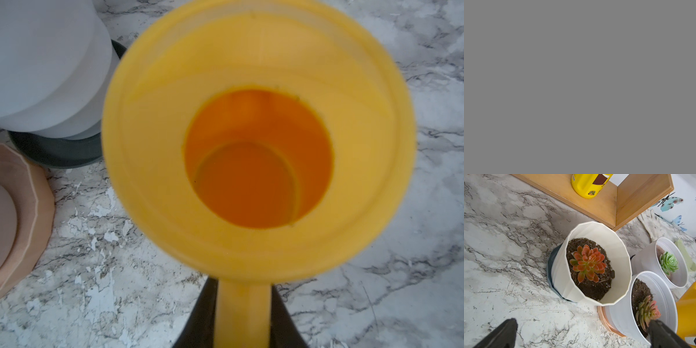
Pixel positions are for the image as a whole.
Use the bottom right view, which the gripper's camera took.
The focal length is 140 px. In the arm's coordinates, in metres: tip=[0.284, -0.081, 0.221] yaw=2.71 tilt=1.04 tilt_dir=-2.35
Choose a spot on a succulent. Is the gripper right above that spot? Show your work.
Succulent: at (587, 263)
Going straight down, the gripper lands at: (525, 326)
Error right in the picture ≈ 0.069 m
Error up in the picture ≈ 0.090 m
Picture right, in the arm's axes = (cos(yaw), sin(yaw)) = (cos(2.71), sin(2.71)) = (-0.908, 0.418)
Picture up, in the arm's axes = (-sin(yaw), cos(yaw)) = (-0.418, -0.908)
Move = error right × picture right + error up × picture up = 0.069 × (-0.908, 0.418) + 0.090 × (-0.418, -0.908) = (-0.100, -0.053) m
Goal = tip + move = (0.284, -0.081) + (-0.100, -0.053) = (0.184, -0.134) m
Length of the move = √((-0.100)² + (-0.053)²) = 0.113 m
Lined up (within 0.02 m)? 0.113 ≥ 0.02, so no
